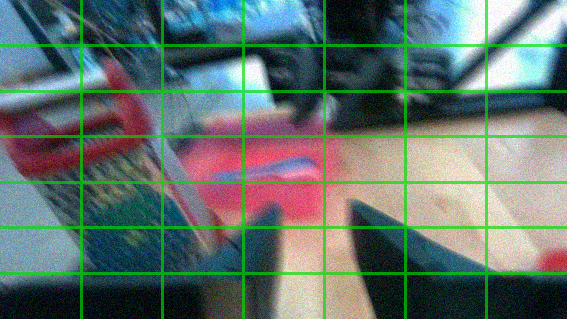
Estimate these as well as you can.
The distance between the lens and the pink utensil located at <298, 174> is 48.9 cm.
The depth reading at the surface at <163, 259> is 30.9 cm.
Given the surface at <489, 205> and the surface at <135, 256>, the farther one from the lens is the surface at <489, 205>.
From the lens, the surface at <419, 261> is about 6.2 cm away.
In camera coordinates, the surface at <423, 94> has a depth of 24.9 cm.
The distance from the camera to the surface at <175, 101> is 323.8 cm.
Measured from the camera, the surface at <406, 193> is 40.8 cm away.
